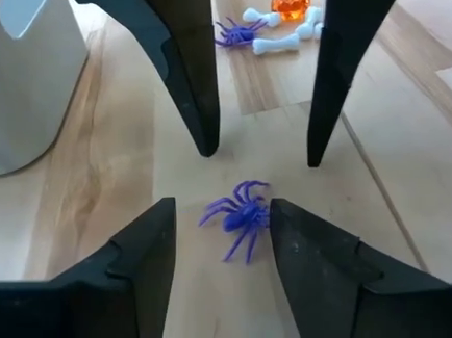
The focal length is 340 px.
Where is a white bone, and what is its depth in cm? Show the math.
Position in the image: (286, 43)
Opposite edges: (253, 47), (299, 40)
Apparent size = sqrt((299 - 253)**2 + (47 - 40)**2) = 47 px
True size ~ 2.5 cm
Depth = focal length * true size / apparent size = 340 * 2.5 / 47 = 18.1 cm
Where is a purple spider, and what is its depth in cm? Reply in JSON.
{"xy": [247, 212], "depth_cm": 12.5}
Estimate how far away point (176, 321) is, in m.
0.108
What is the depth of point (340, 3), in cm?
9.0
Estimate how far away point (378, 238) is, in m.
0.109
